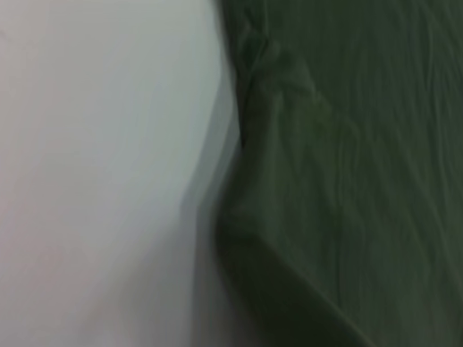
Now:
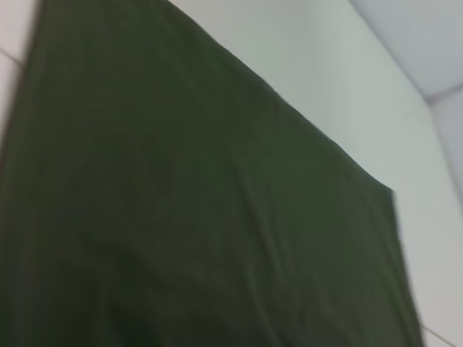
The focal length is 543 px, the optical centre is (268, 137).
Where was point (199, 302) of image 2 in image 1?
[373, 13]
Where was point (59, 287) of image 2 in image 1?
out of view
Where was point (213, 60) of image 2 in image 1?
out of view
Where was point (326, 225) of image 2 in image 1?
[456, 11]
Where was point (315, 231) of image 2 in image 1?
[448, 10]
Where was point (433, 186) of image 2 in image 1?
out of view
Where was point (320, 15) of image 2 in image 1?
out of view
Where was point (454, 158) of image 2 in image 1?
out of view
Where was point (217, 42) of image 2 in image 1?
out of view
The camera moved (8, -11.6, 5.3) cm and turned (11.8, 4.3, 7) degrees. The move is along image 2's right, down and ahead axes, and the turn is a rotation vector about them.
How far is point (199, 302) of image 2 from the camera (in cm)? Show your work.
In image 1: (373, 13)
Lens distortion: small
Without the rotation = (373, 13) rotated by (-11.8, -4.3, -7) degrees = (320, 118)
Shift in y = 118 - 302 = -184 px
Pixels from centre = 118 - 137 = -19 px
Depth = (focal length · move down - pixels from centre · move ahead) / shift = (543 · (-11.6) - (-19) · 5.3) / (-184) = (-6298.8 - (-100.7)) / (-184) = -6198.1 / (-184) = 33.7 cm
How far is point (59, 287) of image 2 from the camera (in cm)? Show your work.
In image 1: out of view, so can't triangulate
Estimated depth ≈ 26.5 cm
